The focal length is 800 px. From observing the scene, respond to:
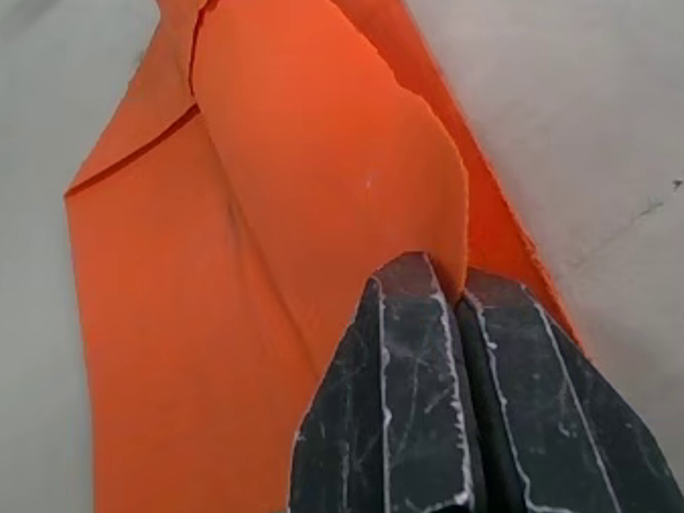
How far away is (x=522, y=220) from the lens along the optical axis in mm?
95

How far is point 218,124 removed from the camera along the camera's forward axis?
0.128m

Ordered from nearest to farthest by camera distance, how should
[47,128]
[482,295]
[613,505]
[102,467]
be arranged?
[613,505] → [482,295] → [102,467] → [47,128]

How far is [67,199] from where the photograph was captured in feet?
0.471

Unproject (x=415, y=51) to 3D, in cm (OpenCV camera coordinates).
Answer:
(1.1, -3.0, 11.3)

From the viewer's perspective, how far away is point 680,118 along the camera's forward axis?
0.288ft

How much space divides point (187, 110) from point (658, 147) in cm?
8.2

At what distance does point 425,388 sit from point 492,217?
3.6 cm

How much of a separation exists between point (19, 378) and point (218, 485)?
46mm

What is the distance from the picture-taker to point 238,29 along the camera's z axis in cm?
13.3

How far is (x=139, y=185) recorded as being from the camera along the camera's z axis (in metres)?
0.138

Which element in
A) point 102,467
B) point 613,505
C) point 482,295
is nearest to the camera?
point 613,505

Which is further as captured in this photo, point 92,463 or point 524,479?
point 92,463

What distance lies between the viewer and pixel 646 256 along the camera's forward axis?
0.086 m

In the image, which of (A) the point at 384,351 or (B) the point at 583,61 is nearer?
(A) the point at 384,351

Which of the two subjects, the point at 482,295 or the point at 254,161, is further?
the point at 254,161

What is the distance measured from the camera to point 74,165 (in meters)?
0.146

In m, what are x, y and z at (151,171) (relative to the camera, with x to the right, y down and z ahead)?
(-0.033, -0.015, 0.138)

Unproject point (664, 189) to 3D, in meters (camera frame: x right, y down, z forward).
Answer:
(0.036, -0.008, 0.087)

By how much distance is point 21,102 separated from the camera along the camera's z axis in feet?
0.521

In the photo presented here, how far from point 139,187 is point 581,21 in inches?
3.10

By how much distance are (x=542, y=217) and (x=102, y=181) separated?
0.082m

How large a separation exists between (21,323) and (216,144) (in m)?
0.046
